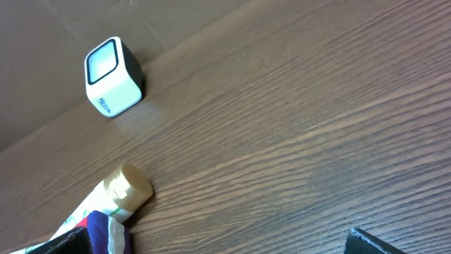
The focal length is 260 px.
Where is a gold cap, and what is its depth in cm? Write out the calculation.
Location: (127, 186)
Edges: (113, 172), (142, 203)
Span in pixels = √((142 − 113)² + (203 − 172)²) = 42 px
Real span ≈ 4.5 cm
Depth = focal length × real span ÷ span in pixels = 260 × 4.5 ÷ 42 = 27.9 cm
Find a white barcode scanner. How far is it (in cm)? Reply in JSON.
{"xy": [113, 67], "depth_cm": 45.8}
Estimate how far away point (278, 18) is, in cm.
40.5
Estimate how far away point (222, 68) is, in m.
0.397
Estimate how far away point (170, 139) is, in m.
0.350
